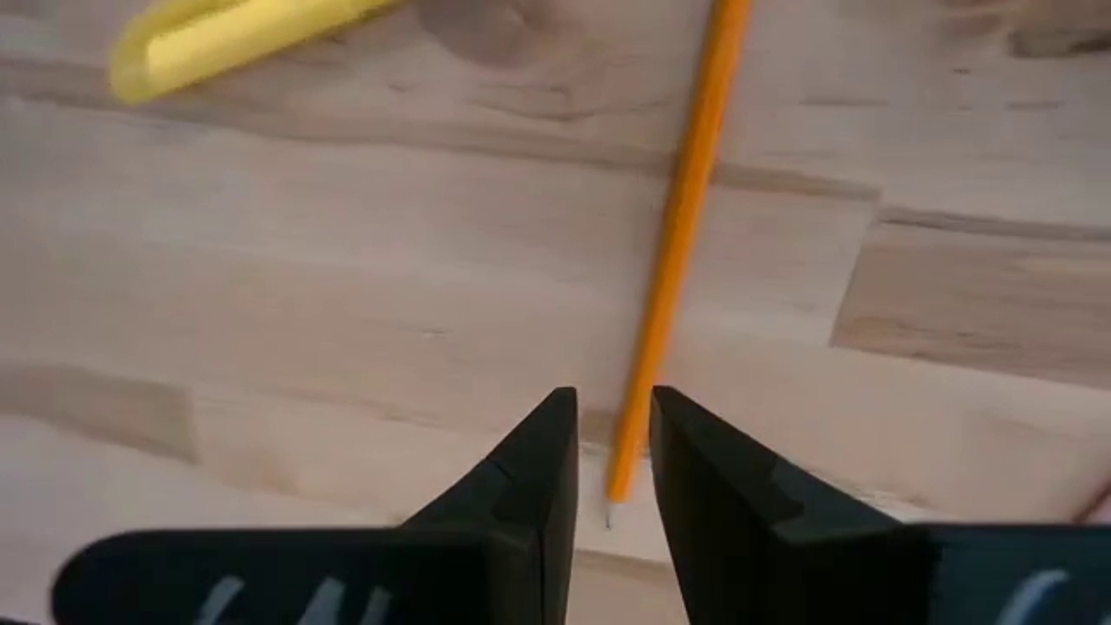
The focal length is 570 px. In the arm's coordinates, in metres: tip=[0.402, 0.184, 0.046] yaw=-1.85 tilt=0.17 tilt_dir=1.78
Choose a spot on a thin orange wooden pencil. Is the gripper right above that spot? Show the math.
Thin orange wooden pencil: pixel (676, 226)
Where the gripper would land: (632, 304)
Error right in the image ≈ 0.009 m
Error up in the image ≈ 0.022 m
Image right, in the arm's axes = (cos(yaw), sin(yaw)) = (cos(-1.85), sin(-1.85)) = (-0.276, -0.961)
Image up, in the arm's axes = (-sin(yaw), cos(yaw)) = (0.961, -0.276)
Move = error right × image right + error up × image up = 0.009 × (-0.276, -0.961) + 0.022 × (0.961, -0.276) = (0.019, -0.015) m
Target = tip + move = (0.402, 0.184) + (0.019, -0.015) = (0.421, 0.169) m
Distance to move = √(0.019² + (-0.015)²) = 0.024 m
Lined up (within 0.02 m)? 0.024 ≥ 0.02, so no
